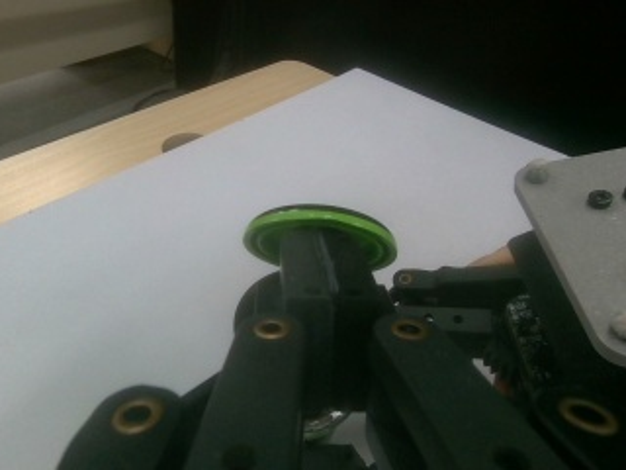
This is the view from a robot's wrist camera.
### Compare the depth of the spot at pixel x=437, y=433 and the spot at pixel x=100, y=79; which is closer to the camera? Answer in a sentence.
The closer one is the spot at pixel x=437, y=433.

### what is the distance from camera to the spot at pixel x=435, y=192 minus the distance to the spot at pixel x=118, y=237
Answer in a sentence.
The spot at pixel x=435, y=192 is farther by 9.0 centimeters.

### what is distance of the spot at pixel x=130, y=138 to the camera
Answer in a sentence.
It's 39.2 centimeters away.

### nearer the camera? the spot at pixel x=452, y=187 or the spot at pixel x=94, y=331
Answer in a sentence.
The spot at pixel x=94, y=331 is closer.

### Give the 3D distance separating the spot at pixel x=118, y=237 and the spot at pixel x=437, y=433. Tell me briefly.
Looks like 26.2 centimeters.

